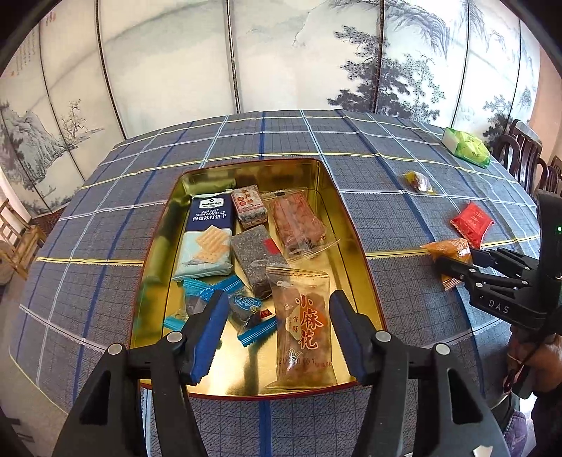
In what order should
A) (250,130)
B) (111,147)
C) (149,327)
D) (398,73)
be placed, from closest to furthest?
(149,327)
(250,130)
(398,73)
(111,147)

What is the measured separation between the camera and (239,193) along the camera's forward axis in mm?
247

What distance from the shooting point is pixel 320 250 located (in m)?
0.200

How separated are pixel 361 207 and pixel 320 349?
18.9 cm

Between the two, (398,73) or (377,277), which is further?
(398,73)

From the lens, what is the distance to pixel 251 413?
0.409 ft

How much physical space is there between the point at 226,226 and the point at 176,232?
0.061 meters

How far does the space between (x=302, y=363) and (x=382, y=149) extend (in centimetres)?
41.0

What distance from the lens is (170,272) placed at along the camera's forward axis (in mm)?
206

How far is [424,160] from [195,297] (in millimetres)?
471

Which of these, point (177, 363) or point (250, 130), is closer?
point (177, 363)

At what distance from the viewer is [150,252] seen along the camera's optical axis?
166 mm

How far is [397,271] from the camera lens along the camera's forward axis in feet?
0.658

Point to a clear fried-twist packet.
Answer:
(303, 329)

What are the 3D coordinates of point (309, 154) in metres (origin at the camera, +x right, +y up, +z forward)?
(0.052, 0.147, 0.355)

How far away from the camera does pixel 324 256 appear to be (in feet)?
0.713

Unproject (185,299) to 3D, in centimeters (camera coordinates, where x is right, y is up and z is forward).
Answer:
(-7.8, -5.0, 16.2)

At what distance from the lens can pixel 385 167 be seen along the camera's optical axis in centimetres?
32.5

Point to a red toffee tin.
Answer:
[364, 266]
